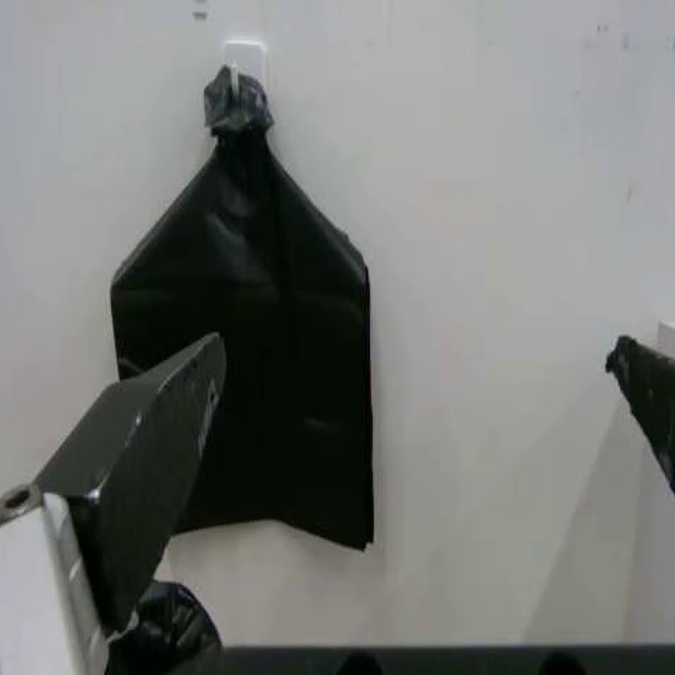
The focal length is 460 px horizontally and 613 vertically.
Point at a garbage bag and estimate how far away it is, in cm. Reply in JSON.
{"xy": [246, 263], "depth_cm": 53.0}
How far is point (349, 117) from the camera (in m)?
0.532
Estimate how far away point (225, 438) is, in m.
0.567
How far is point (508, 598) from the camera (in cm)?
62.5
